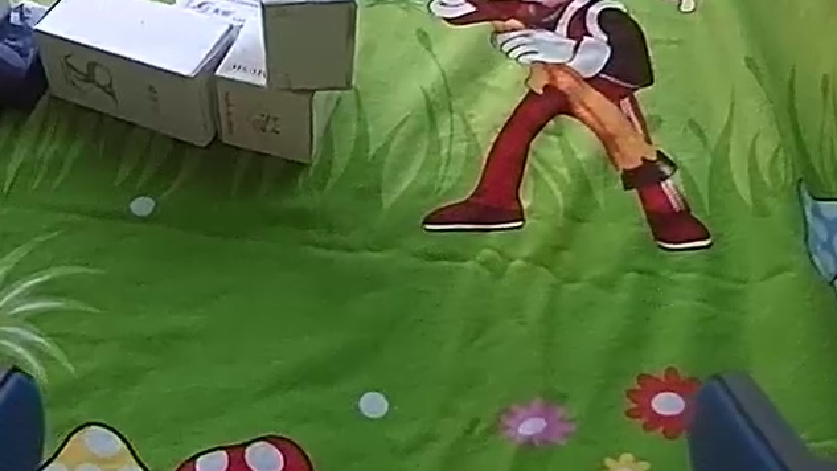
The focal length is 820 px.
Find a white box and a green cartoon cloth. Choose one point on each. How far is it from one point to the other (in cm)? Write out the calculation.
White box: at (131, 57), depth ≈ 31.3 cm
Green cartoon cloth: at (366, 410), depth ≈ 26.6 cm
Difference across the image ≈ 15.5 cm
Depth difference = 31.3 - 26.6 = 4.7 cm
Straight-line distance = sqrt(difference across the image^2 + depth difference^2) = sqrt(15.5^2 + 4.7^2) = 16.2 cm
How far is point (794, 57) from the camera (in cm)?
35.5
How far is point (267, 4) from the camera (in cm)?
27.4
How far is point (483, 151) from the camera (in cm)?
34.1
